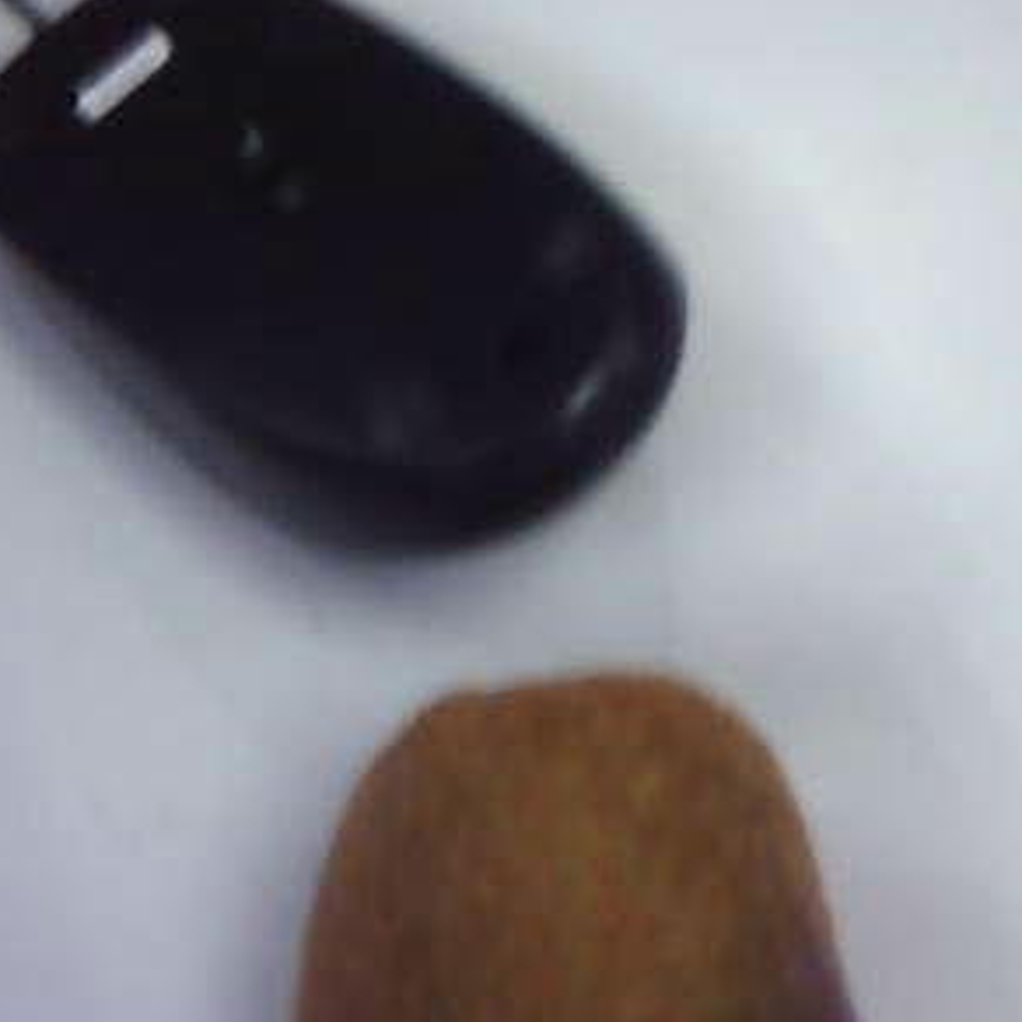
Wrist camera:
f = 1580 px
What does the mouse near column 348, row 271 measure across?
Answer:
Around 53 mm
